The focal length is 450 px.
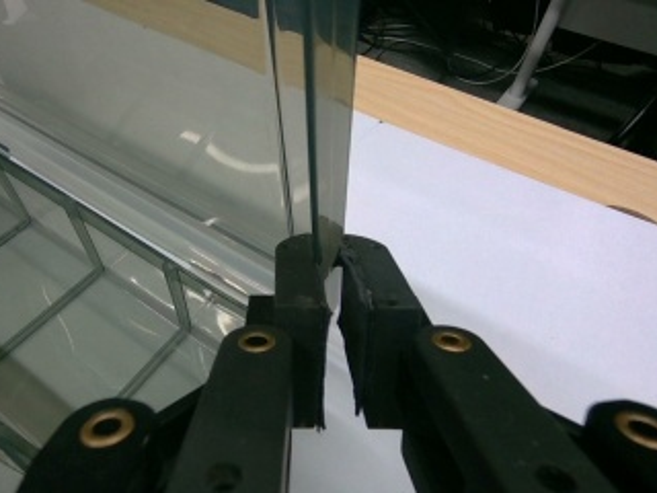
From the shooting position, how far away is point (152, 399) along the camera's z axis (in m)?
0.149

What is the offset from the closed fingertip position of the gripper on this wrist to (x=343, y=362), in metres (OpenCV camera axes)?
(0.007, 0.037, 0.054)

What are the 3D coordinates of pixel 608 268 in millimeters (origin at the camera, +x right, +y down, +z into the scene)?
(124, 10, 209)

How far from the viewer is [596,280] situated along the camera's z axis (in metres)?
0.204

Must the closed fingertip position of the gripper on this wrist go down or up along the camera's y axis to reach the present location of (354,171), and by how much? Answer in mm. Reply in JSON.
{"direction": "up", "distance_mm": 46}

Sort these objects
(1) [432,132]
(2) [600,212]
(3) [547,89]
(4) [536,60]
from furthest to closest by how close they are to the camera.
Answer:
(3) [547,89] > (4) [536,60] > (1) [432,132] > (2) [600,212]

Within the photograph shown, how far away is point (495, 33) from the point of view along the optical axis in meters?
1.680

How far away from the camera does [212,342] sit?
161 millimetres

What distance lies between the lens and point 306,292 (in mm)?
82

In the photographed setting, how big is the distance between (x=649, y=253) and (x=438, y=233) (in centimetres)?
9.6

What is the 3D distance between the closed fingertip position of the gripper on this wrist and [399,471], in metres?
0.077

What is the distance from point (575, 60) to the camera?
1.537 m

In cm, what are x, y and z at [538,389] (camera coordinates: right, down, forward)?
(7.6, 5.2, 16.9)

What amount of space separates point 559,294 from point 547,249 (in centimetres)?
2.5

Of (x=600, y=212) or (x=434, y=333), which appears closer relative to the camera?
(x=434, y=333)

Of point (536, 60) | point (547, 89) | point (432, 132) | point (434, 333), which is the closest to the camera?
point (434, 333)

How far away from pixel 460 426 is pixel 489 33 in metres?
1.913

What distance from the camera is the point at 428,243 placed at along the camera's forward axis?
0.209 metres

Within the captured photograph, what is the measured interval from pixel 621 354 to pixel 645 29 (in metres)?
1.383

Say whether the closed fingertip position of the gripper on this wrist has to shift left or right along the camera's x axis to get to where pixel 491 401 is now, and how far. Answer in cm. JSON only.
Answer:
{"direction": "right", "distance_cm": 2.2}

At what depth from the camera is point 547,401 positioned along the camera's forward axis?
16.6cm

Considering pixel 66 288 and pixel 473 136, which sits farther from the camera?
pixel 473 136

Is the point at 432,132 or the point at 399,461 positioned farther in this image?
the point at 432,132

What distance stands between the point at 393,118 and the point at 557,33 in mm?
1412

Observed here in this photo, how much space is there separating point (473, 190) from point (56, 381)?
204 millimetres

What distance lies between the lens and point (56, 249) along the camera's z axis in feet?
0.603

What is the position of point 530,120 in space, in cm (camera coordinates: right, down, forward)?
(13.9, -8.8, 32.2)
